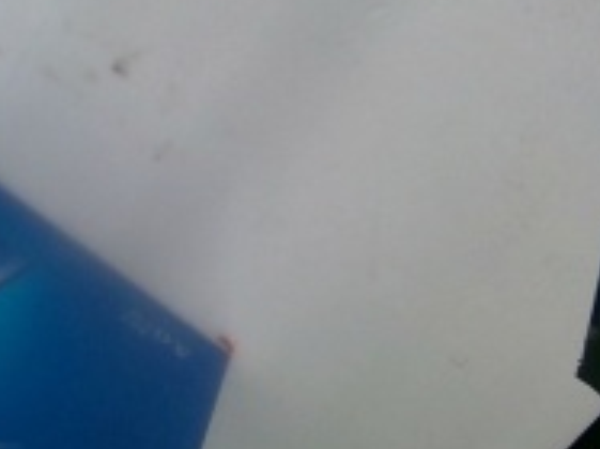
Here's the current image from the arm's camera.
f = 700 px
the point at (171, 24) camera range - 292 millimetres
depth to the point at (428, 107) - 301 millimetres
the point at (251, 133) z distance from camera - 303 millimetres
depth to the box at pixel (24, 341) - 221 millimetres
